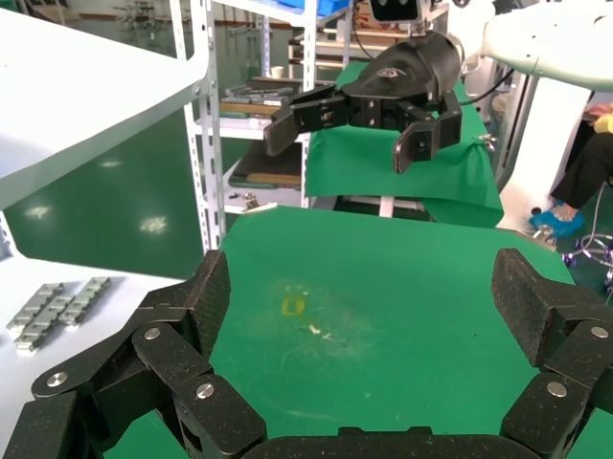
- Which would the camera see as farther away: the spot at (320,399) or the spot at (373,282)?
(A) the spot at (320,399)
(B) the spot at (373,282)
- B
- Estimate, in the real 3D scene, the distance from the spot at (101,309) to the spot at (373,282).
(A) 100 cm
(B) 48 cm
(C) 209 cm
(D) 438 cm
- B
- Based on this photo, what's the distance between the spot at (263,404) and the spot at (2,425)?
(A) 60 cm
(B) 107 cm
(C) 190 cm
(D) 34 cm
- D
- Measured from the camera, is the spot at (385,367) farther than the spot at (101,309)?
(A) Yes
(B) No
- B
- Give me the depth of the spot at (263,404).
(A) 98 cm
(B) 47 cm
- B
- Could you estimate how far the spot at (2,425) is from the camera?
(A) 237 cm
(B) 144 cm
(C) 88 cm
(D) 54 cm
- D
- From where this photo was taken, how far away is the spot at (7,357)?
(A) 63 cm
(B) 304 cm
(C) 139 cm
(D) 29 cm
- A
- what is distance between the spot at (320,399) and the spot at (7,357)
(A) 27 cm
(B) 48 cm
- B
